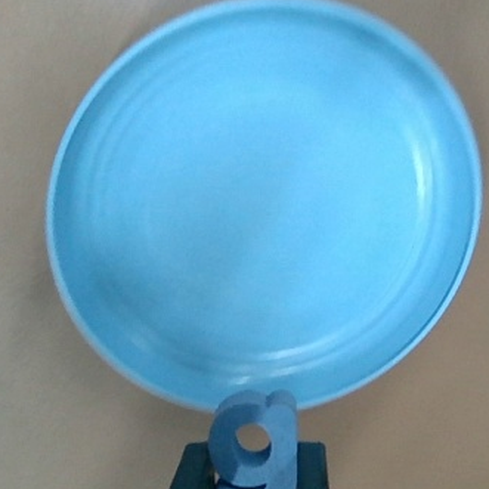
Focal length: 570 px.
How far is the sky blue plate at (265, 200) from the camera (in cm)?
25.6
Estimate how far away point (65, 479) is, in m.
0.322
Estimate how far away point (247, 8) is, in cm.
22.1
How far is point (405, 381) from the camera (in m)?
0.341
